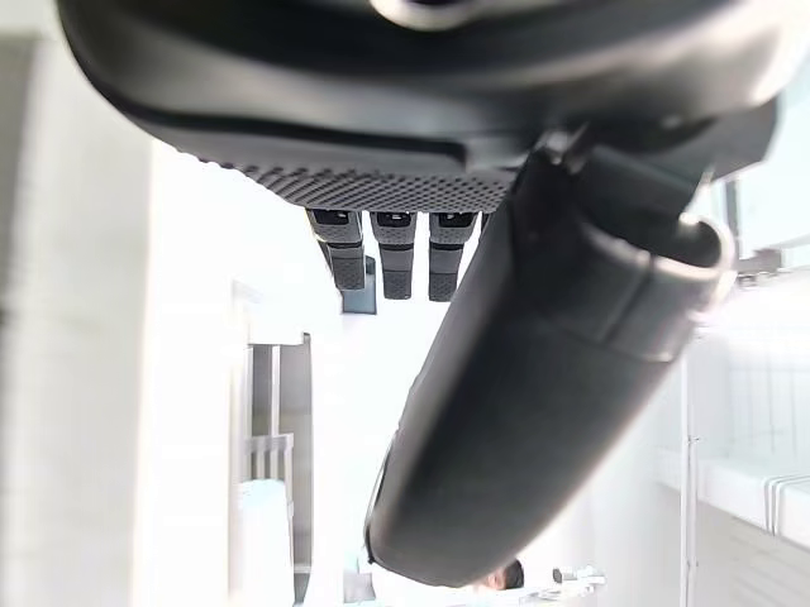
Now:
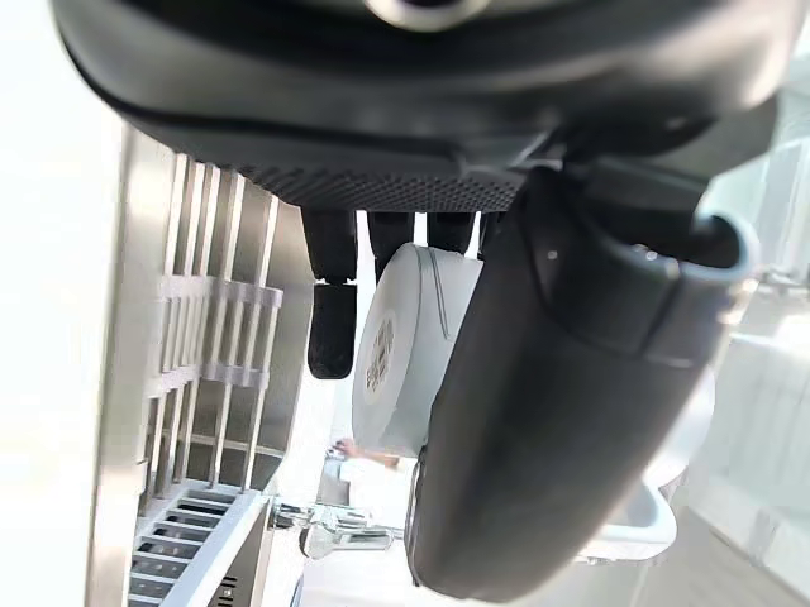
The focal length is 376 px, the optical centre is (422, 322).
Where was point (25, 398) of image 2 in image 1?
[217, 589]
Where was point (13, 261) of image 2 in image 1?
[209, 528]
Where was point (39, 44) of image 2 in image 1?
[206, 432]
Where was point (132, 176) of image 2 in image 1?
[233, 451]
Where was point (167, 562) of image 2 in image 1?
out of view
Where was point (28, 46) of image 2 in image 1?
[204, 437]
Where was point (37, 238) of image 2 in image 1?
[213, 511]
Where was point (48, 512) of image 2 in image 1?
out of view
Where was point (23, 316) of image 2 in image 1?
[213, 550]
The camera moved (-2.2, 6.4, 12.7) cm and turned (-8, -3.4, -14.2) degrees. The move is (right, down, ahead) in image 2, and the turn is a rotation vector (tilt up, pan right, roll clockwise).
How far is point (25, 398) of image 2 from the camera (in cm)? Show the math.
Same point in image 1: (217, 589)
Lens distortion: small
With the camera's turn undone = (217, 589) rotated by (8, 3.4, 14.2) degrees = (212, 462)
Disparity in x = 212 - 25 = 187 px
Pixels from centre = 212 - 422 = -210 px
Depth = (focal length · move right - pixels from centre · move ahead) / disparity = (376 · (-2.2) - (-210) · 12.7) / 187 = (-827.2 - (-2667)) / 187 = 1839.8 / 187 = 9.8 cm
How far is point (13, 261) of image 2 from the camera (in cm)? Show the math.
Same point in image 1: (209, 528)
Lens distortion: too large to triangulate
Estimated depth ≈ 8.6 cm
